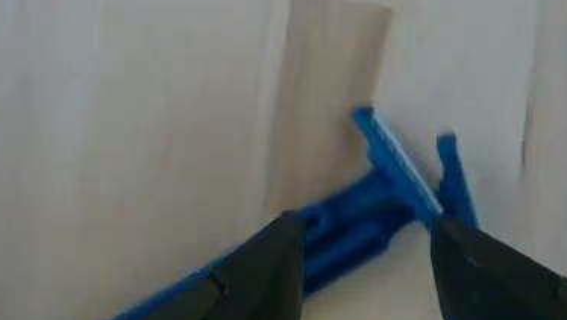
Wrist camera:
From the viewpoint of this photo, the blue razor near (367, 188) is 0.142 m away.
Looking at the point at (91, 254) and the point at (554, 12), the one further back is the point at (554, 12).
Seen from the camera, the point at (150, 184) lies at a depth of 0.139 m.
Relative to the camera, the point at (156, 260) sits at a depth of 0.139 m.
The camera's distance to the point at (434, 17) comes out to 0.151 m.
The camera's distance to the point at (238, 43) comes out to 0.142 m.
From where the picture was taken, the point at (241, 72) is about 0.142 m away.
